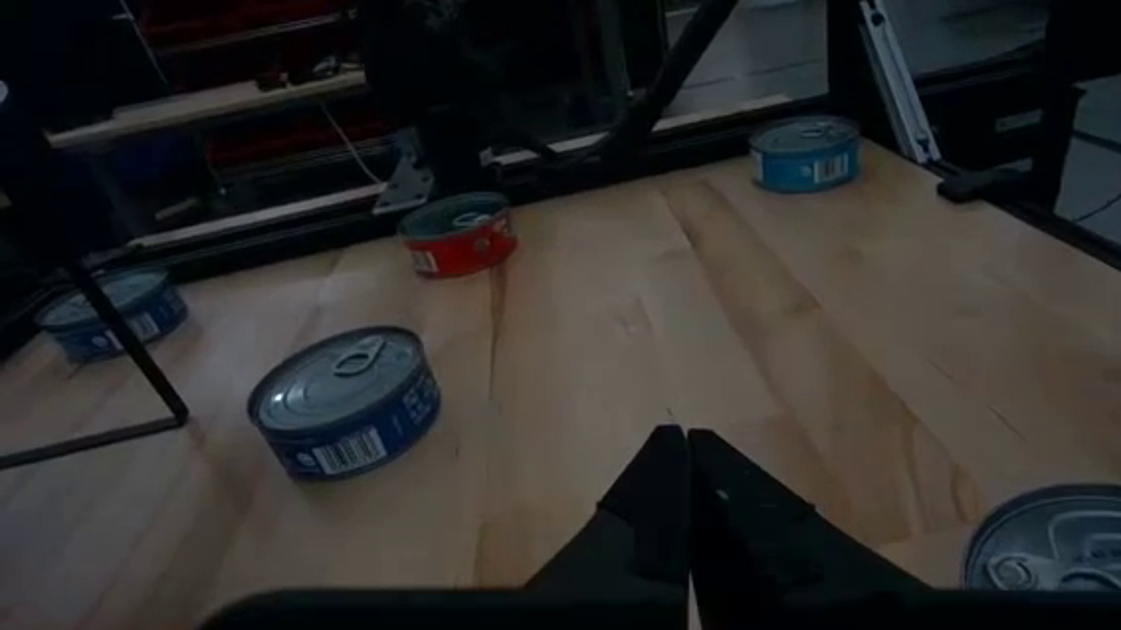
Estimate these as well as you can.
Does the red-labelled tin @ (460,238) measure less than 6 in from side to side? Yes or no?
Yes

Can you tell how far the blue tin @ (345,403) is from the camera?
11.6 in

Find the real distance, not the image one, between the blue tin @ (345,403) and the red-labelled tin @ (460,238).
7.6 in

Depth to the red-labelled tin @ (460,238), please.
18.0 in

